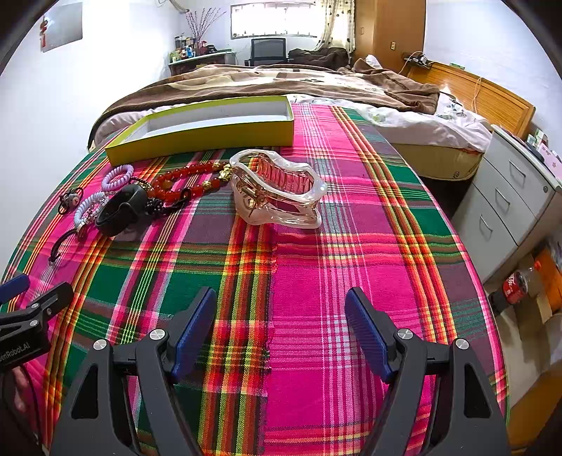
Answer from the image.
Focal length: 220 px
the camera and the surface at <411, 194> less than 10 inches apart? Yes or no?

Yes.

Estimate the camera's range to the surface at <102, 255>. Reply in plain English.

Approximately 5.6 inches.

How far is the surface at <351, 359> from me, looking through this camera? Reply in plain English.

Around 3.8 inches.

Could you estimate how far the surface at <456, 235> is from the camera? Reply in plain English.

Around 6.1 inches.

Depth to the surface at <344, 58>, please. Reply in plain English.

About 71.7 inches from the camera.

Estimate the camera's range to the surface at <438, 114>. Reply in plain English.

The camera is 29.0 inches from the surface at <438, 114>.

